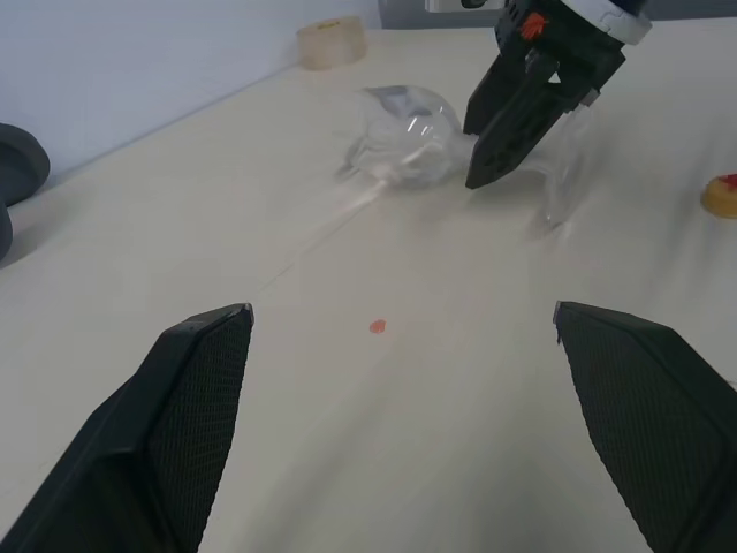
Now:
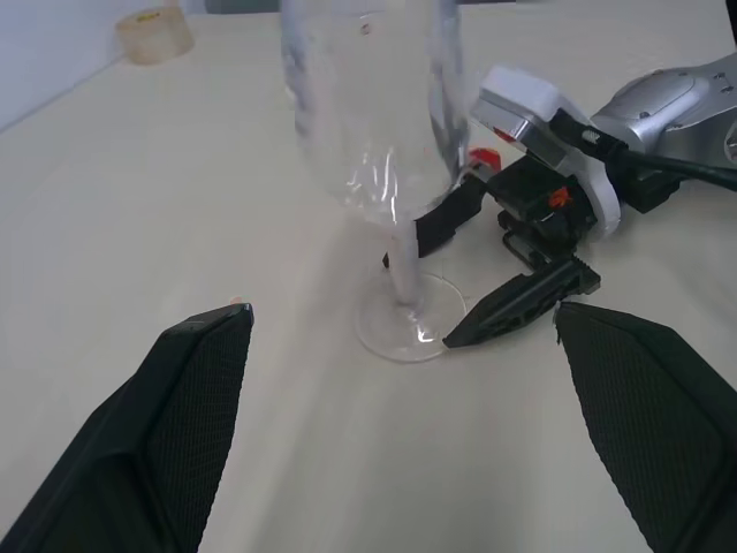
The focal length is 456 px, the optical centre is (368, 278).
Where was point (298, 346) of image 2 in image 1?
[450, 388]
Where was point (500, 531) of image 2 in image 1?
out of view
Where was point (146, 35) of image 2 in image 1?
[323, 40]
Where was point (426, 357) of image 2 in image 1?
hidden
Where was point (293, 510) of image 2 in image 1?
out of view
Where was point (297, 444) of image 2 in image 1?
[435, 530]
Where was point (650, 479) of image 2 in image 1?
on the gripper
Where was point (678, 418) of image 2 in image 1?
on the gripper
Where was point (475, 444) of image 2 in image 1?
out of view
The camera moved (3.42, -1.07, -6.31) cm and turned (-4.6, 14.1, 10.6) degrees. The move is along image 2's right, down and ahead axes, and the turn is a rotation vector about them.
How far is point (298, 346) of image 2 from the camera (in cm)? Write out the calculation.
Match in image 1: (450, 388)
Lens distortion: small
Corrected for the turn = (450, 388) rotated by (4.6, -14.1, -10.6) degrees = (352, 342)
Parallax in x = 352 − 298 = 54 px
Pixels from centre = 352 − 368 = -16 px
Depth = (focal length × move right − pixels from centre × move ahead) ÷ parallax = (456 × 3.42 − (-16) × (-6.31)) ÷ 54 = (1559.52 − 100.96) ÷ 54 = 1458.56 ÷ 54 = 27.0 cm
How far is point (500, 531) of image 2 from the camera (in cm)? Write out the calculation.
Match in image 1: out of view, so can't triangulate
Depth ≈ 19.0 cm
